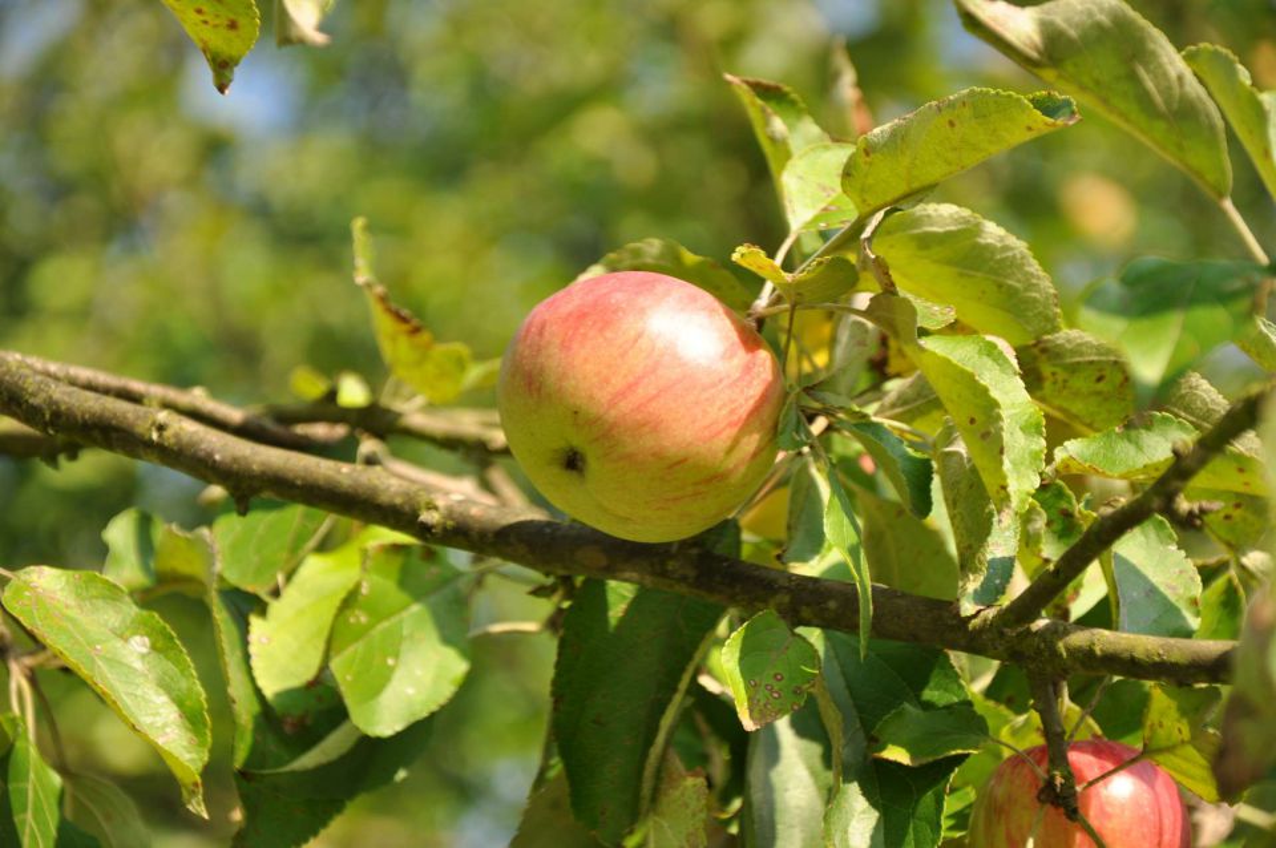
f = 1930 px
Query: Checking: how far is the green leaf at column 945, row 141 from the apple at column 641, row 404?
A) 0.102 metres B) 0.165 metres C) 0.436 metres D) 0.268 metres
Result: A
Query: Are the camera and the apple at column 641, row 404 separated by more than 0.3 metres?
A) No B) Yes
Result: B
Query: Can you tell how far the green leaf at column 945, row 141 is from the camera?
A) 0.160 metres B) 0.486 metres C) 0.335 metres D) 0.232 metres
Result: B
